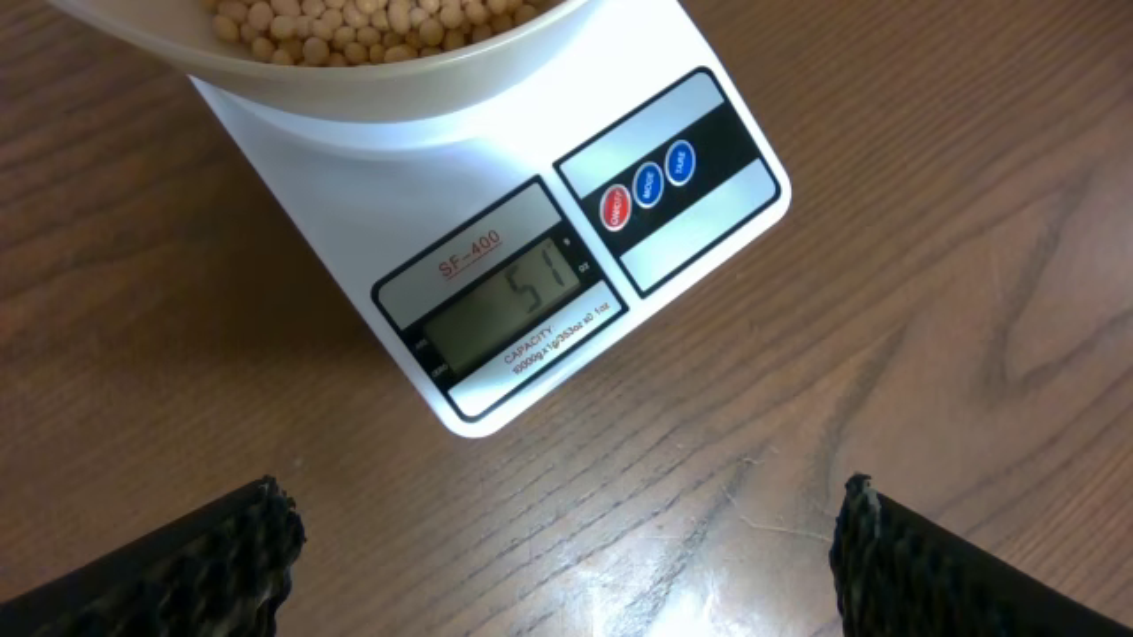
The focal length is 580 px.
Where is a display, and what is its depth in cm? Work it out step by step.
Position in the image: (485, 319)
Edges: (439, 351), (565, 263)
Apparent size = √((565 - 439)² + (351 - 263)²) = 154 px
Physical size ≈ 5.1 cm
Distance from the camera = focal length · physical size / apparent size = 580 · 5.1 / 154 = 19.2 cm
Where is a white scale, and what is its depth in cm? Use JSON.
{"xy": [514, 222], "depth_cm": 19.2}
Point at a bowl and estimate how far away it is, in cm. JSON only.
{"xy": [427, 87], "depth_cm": 12.0}
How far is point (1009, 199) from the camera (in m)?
0.245
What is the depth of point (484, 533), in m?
0.201
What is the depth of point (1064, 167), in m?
0.251
